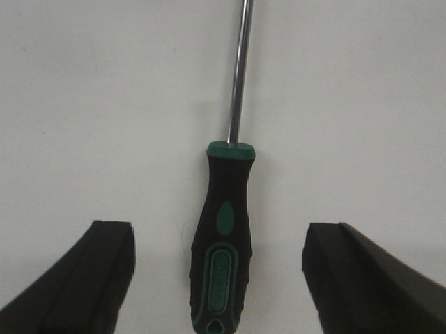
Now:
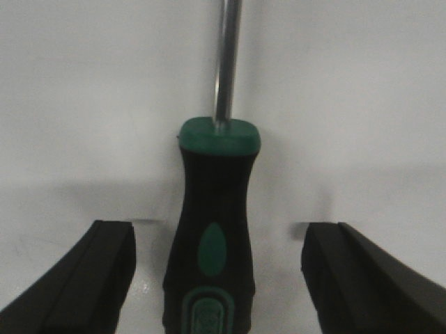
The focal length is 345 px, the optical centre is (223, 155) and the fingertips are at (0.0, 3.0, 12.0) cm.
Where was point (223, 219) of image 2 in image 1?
[233, 199]
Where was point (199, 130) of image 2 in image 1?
[219, 145]
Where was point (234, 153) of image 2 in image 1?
[239, 158]
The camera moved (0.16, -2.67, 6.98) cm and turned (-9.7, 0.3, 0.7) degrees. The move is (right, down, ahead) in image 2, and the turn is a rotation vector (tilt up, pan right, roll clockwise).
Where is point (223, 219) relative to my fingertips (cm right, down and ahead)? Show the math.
Match in image 1: (233, 199)
Lens distortion: small
Corrected for the turn = (233, 199) rotated by (9.7, -0.3, -0.7) degrees = (231, 140)
Shift in y = 140 - 219 = -79 px
Pixels from centre = 140 - 155 = -15 px
Depth = (focal length × move down - pixels from centre × move ahead) / shift = (345 × (-2.67) - (-15) × 6.98) / (-79) = (-921.15 - (-104.7)) / (-79) = -816.45 / (-79) = 10.3 cm
Right of the camera = (x - centre x) × depth / focal length = (223 - 223) × 10.3 / 345 = 0.0 cm
Down from the camera = (y - centre y) × depth / focal length = (219 - 155) × 10.3 / 345 = 1.9 cm
Offset = (right, down, depth) - fingertips = (0.0, 1.9, 10.3) - (0.0, 3.0, 12.0) = (0.0, -1.1, -1.7) cm
Between the fingers? maybe
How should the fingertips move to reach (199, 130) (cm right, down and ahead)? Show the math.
Match in image 1: (219, 145)
Lens distortion: small
Corrected for the turn = (219, 145) rotated by (9.7, -0.3, -0.7) degrees = (217, 86)
Shift in y = 86 - 130 = -44 px
Pixels from centre = 86 - 155 = -69 px
Depth = (focal length × move down - pixels from centre × move ahead) / shift = (345 × (-2.67) - (-69) × 6.98) / (-44) = (-921.15 - (-481.62)) / (-44) = -439.53 / (-44) = 10.0 cm
Right of the camera = (x - centre x) × depth / focal length = (199 - 223) × 10.0 / 345 = -0.7 cm
Down from the camera = (y - centre y) × depth / focal length = (130 - 155) × 10.0 / 345 = -0.7 cm
Offset = (right, down, depth) - fingertips = (-0.7, -0.7, 10.0) - (0.0, 3.0, 12.0) = (-0.7, -3.7, -2.0) cm
Between the fingers? no
